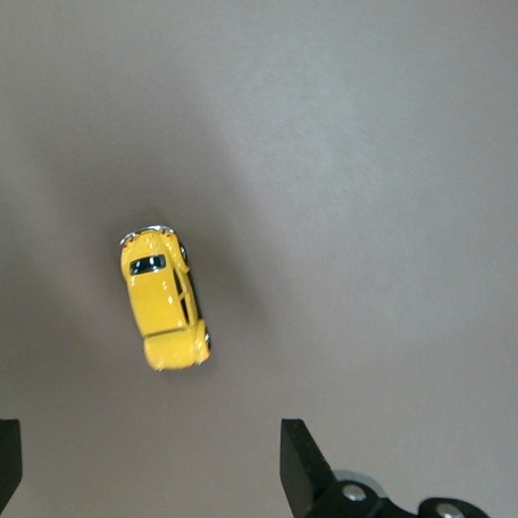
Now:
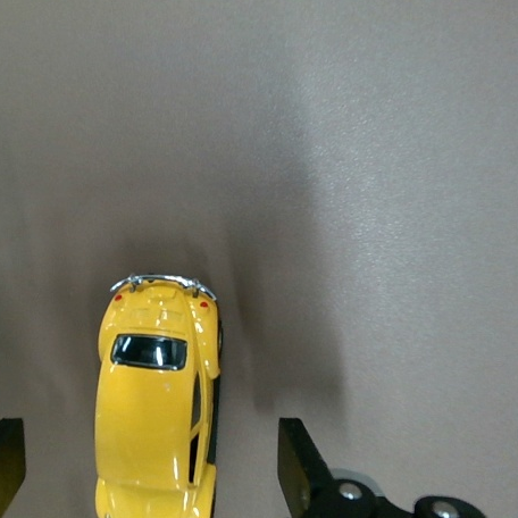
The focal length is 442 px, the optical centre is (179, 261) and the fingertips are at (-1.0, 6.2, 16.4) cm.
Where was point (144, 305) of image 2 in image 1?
[139, 244]
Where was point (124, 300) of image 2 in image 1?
[128, 246]
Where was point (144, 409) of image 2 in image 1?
[153, 292]
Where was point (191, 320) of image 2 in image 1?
[164, 244]
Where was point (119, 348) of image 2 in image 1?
[133, 268]
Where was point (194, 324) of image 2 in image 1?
[166, 246]
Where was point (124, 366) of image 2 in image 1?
[137, 275]
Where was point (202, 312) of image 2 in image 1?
[168, 239]
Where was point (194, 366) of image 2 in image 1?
[171, 265]
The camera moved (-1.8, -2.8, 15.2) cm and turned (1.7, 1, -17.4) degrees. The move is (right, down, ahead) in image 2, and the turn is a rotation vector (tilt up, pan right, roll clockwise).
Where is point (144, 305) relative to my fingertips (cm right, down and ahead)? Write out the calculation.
Same point in image 1: (139, 244)
Lens distortion: small
Corrected for the turn = (139, 244) rotated by (-1.7, -1, 17.4) degrees = (136, 245)
Parallax in y = 245 − 305 = -60 px
Pixels from centre = 245 − 261 = -16 px
Depth = (focal length × move down − pixels from centre × move ahead) / parallax = (442 × (-2.8) − (-16) × 15.2) / (-60) = (-1237.6 − (-243.2)) / (-60) = -994.4 / (-60) = 16.6 cm
Right of the camera = (x − centre x) × depth / focal length = (144 − 179) × 16.6 / 442 = -1.3 cm
Down from the camera = (y − centre y) × depth / focal length = (305 − 261) × 16.6 / 442 = 1.7 cm
From the fingertips = (right, down, depth) − fingertips = (-1.3, 1.7, 16.6) − (-1.0, 6.2, 16.4) = (-0.3, -4.5, 0.2) cm
Between the fingers? no
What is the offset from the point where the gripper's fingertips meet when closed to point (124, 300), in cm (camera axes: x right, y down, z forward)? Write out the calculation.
Same point in image 1: (128, 246)
Lens distortion: small
Corrected for the turn = (128, 246) rotated by (-1.7, -1, 17.4) degrees = (125, 243)
Parallax in y = 243 − 300 = -57 px
Pixels from centre = 243 − 261 = -18 px
Depth = (focal length × move down − pixels from centre × move ahead) / parallax = (442 × (-2.8) − (-18) × 15.2) / (-57) = (-1237.6 − (-273.6)) / (-57) = -964 / (-57) = 16.9 cm
Right of the camera = (x − centre x) × depth / focal length = (124 − 179) × 16.9 / 442 = -2.1 cm
Down from the camera = (y − centre y) × depth / focal length = (300 − 261) × 16.9 / 442 = 1.5 cm
From the fingertips = (right, down, depth) − fingertips = (-2.1, 1.5, 16.9) − (-1.0, 6.2, 16.4) = (-1.1, -4.7, 0.5) cm
Between the fingers? no
